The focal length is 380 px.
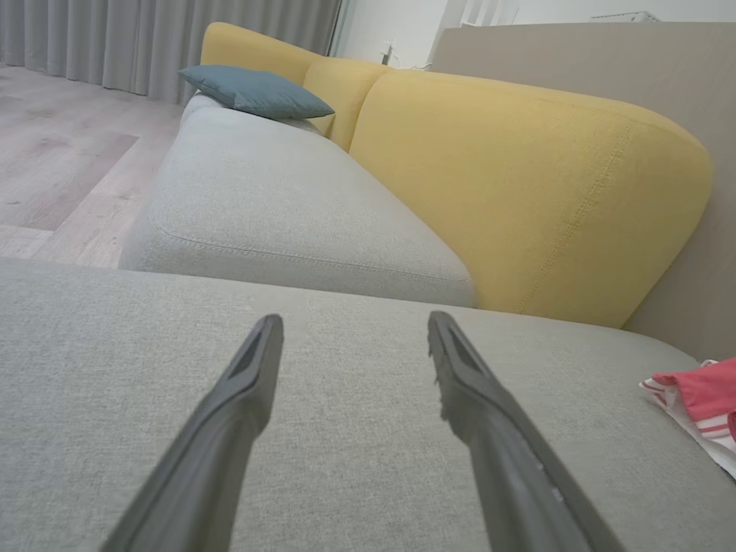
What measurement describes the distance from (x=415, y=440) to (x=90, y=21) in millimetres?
3752

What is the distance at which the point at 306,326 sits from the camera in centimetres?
30.6

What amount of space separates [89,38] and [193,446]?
12.464 feet

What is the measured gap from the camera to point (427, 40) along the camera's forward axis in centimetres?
172.2

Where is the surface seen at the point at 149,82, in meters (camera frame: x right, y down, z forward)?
(-1.764, -1.565, 2.962)

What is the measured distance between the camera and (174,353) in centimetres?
23.1

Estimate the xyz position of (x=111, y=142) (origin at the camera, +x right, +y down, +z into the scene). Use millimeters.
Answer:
(-1205, -628, 1711)

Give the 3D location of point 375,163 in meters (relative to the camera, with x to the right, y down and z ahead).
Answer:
(0.023, -0.371, 1.259)

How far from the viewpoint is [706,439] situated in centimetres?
31.2

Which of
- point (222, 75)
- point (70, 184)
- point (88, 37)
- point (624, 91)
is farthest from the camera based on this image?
point (88, 37)

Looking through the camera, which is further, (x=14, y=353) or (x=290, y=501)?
(x=14, y=353)

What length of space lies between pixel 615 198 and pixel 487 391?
2.058 ft

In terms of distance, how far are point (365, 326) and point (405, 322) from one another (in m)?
0.051

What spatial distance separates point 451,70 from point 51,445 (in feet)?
5.633

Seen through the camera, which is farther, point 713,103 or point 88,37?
point 88,37

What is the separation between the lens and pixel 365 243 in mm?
592

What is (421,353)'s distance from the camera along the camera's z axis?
0.318 metres

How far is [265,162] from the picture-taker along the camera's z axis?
76.6 cm

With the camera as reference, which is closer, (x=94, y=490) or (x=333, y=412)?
(x=94, y=490)

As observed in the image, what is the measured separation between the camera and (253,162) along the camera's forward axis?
0.740 metres

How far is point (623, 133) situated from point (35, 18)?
12.371ft

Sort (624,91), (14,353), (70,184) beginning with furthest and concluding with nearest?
1. (70,184)
2. (624,91)
3. (14,353)

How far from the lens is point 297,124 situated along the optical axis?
5.184 ft
